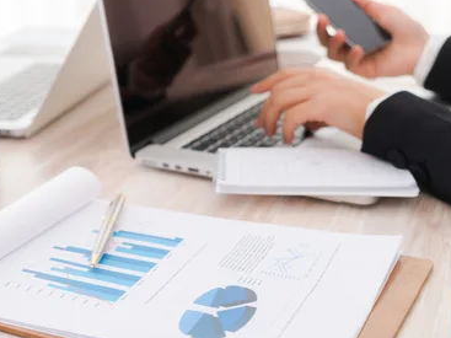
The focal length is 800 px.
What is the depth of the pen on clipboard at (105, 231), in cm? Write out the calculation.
Edge pixels: (121, 193), (91, 267)
True span ~ 7.3 cm
Apparent span = sqrt((121 - 91)**2 + (267 - 193)**2) = 80 px
Distance from the camera = focal length * true span / apparent span = 800 * 7.3 / 80 = 73.0 cm
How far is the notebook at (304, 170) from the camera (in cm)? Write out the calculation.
Edge pixels: (216, 168), (412, 174)
True span ~ 20.7 cm
Apparent span = sqrt((412 - 216)**2 + (174 - 168)**2) = 196 px
Distance from the camera = focal length * true span / apparent span = 800 * 20.7 / 196 = 84.5 cm
